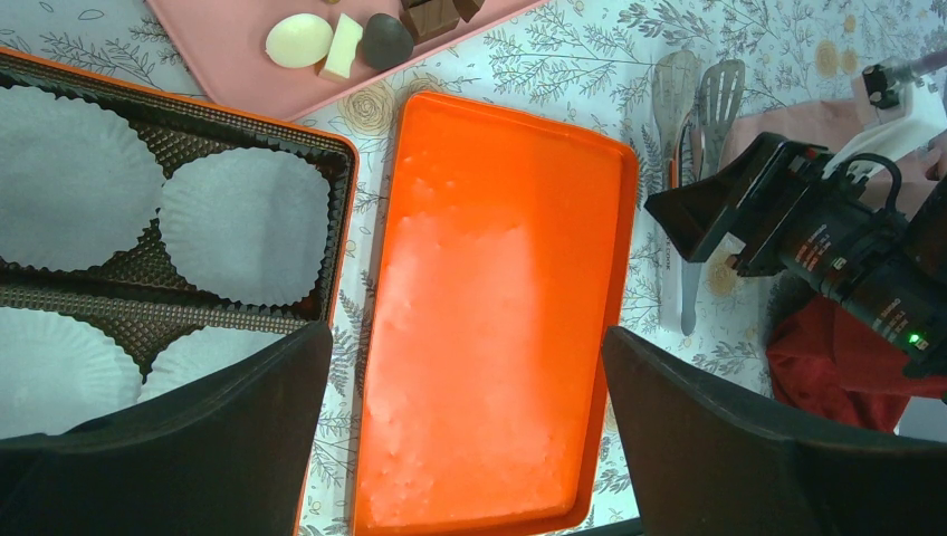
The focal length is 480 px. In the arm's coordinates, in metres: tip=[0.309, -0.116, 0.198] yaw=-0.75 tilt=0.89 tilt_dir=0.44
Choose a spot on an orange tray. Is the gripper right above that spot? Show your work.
Orange tray: at (510, 211)
Spot straight below the gripper: (351, 284)
Error right in the picture ≈ 0.120 m
Error up in the picture ≈ 0.052 m
Picture right, in the arm's axes = (cos(yaw), sin(yaw)) = (cos(-0.75), sin(-0.75)) = (0.732, -0.682)
Picture up, in the arm's axes = (-sin(yaw), cos(yaw)) = (0.682, 0.732)
Move = error right × picture right + error up × picture up = 0.120 × (0.732, -0.682) + 0.052 × (0.682, 0.732) = (0.123, -0.044) m
Goal = tip + move = (0.309, -0.116) + (0.123, -0.044) = (0.432, -0.160) m
Distance to move = √(0.123² + (-0.044)²) = 0.131 m
Lined up (within 0.02 m)? 0.131 ≥ 0.02, so no
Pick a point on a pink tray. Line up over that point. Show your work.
Pink tray: at (218, 28)
Spot straight below the gripper: (351, 284)
Error right in the picture ≈ -0.076 m
Error up in the picture ≈ 0.151 m
Picture right, in the arm's axes = (cos(yaw), sin(yaw)) = (cos(-0.75), sin(-0.75)) = (0.732, -0.682)
Picture up, in the arm's axes = (-sin(yaw), cos(yaw)) = (0.682, 0.732)
Move = error right × picture right + error up × picture up = -0.076 × (0.732, -0.682) + 0.151 × (0.682, 0.732) = (0.047, 0.162) m
Goal = tip + move = (0.309, -0.116) + (0.047, 0.162) = (0.356, 0.046) m
Distance to move = √(0.047² + 0.162²) = 0.169 m
Lined up before moving (within 0.02 m)? 0.169 ≥ 0.02, so no
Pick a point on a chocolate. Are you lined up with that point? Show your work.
Chocolate: at (385, 39)
Spot straight below the gripper: (351, 284)
Error right in the picture ≈ 0.017 m
Error up in the picture ≈ 0.154 m
Picture right, in the arm's axes = (cos(yaw), sin(yaw)) = (cos(-0.75), sin(-0.75)) = (0.732, -0.682)
Picture up, in the arm's axes = (-sin(yaw), cos(yaw)) = (0.682, 0.732)
Move = error right × picture right + error up × picture up = 0.017 × (0.732, -0.682) + 0.154 × (0.682, 0.732) = (0.117, 0.101) m
Goal = tip + move = (0.309, -0.116) + (0.117, 0.101) = (0.426, -0.015) m
Distance to move = √(0.117² + 0.101²) = 0.155 m
Lined up (within 0.02 m)? 0.155 ≥ 0.02, so no
